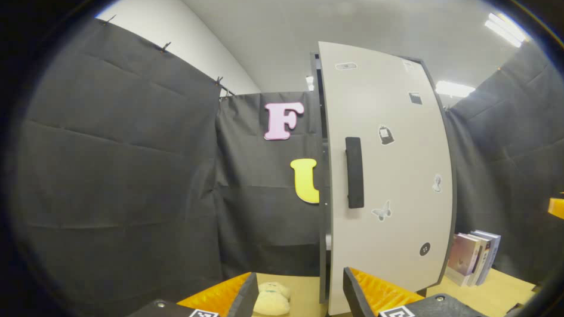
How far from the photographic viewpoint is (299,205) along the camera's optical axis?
1.088 meters

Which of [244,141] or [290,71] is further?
[290,71]

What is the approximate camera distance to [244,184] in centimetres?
116.5

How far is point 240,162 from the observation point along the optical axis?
1222 mm

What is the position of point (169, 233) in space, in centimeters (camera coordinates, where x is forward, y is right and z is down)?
(79.1, -58.3, 42.1)

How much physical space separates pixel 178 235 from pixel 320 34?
105.10 inches

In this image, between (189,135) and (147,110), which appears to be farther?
(189,135)

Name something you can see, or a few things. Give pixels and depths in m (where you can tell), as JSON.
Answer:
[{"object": "cream plush toy", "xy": [273, 301], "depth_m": 0.482}, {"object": "black vertical handle", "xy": [354, 173]}]

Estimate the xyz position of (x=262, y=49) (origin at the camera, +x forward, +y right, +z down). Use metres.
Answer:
(2.325, -0.303, -1.762)

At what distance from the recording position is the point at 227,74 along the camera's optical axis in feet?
7.133

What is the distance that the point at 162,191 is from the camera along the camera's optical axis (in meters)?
0.827

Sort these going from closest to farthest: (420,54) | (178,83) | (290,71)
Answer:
1. (178,83)
2. (420,54)
3. (290,71)

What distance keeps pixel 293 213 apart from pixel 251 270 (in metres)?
0.520

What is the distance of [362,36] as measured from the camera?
5.781 feet

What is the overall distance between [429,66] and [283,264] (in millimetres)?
3180

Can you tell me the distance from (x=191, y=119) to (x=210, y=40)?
1553mm

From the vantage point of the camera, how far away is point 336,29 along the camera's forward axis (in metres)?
1.758

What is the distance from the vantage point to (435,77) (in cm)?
200.0
